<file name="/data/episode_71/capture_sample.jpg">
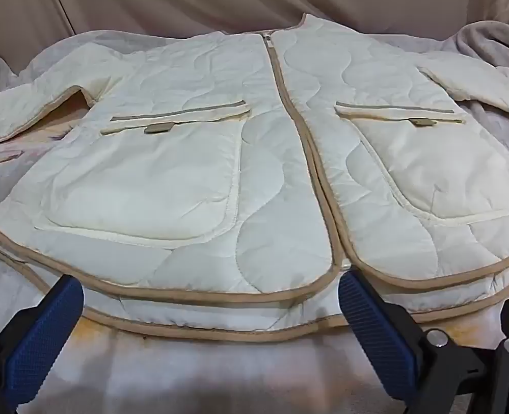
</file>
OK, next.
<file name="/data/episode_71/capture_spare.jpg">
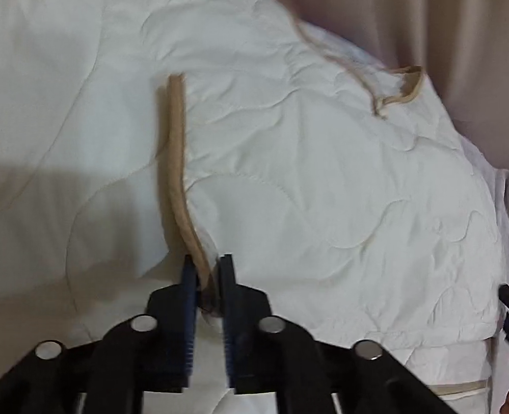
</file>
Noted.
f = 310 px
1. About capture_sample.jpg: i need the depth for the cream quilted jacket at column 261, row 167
222 millimetres
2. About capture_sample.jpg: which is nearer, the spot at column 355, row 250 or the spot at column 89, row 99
the spot at column 355, row 250
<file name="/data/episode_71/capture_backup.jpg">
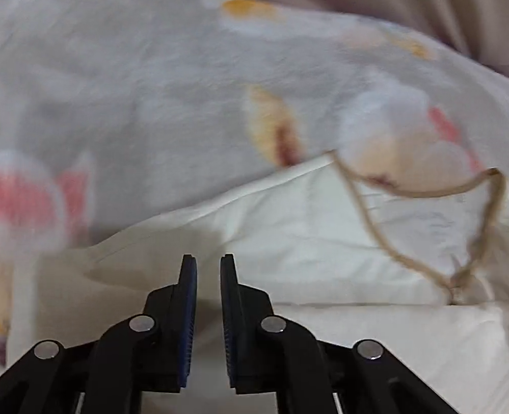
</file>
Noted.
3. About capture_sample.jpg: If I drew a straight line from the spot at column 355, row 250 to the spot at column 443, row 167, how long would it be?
117 millimetres
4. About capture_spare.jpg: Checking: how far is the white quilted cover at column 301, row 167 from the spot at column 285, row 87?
53 millimetres
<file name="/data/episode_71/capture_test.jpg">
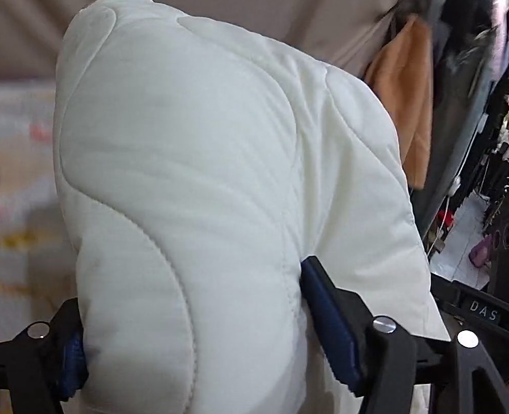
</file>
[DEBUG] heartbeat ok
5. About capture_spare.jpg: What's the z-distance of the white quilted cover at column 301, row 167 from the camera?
172 millimetres
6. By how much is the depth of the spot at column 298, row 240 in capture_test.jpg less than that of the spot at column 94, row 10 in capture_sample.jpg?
410 millimetres
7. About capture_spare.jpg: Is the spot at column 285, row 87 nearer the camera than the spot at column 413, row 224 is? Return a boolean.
true
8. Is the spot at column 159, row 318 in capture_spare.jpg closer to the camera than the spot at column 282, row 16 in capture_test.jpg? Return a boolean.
true
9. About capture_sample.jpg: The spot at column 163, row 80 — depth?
389 millimetres
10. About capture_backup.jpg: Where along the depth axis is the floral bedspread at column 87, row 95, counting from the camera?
202 millimetres
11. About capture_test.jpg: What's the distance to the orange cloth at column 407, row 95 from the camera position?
752 millimetres
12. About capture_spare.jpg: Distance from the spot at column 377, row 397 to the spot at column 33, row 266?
129 millimetres
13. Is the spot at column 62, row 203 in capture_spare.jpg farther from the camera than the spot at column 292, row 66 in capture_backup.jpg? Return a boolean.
false
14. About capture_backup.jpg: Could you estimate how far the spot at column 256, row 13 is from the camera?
281 millimetres
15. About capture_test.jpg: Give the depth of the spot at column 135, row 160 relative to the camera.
90 millimetres
